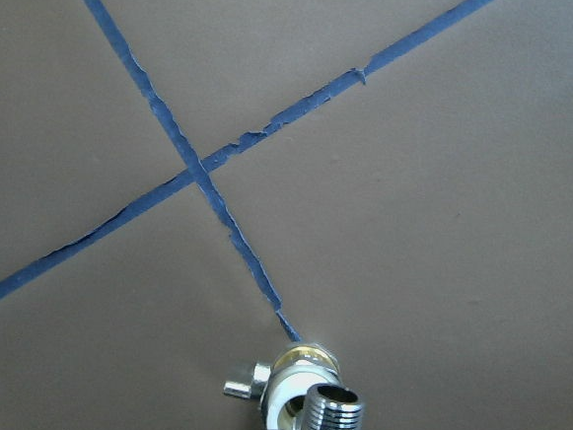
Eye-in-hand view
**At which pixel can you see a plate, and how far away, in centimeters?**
I'd need a view that shows the plate, and this one doesn't.

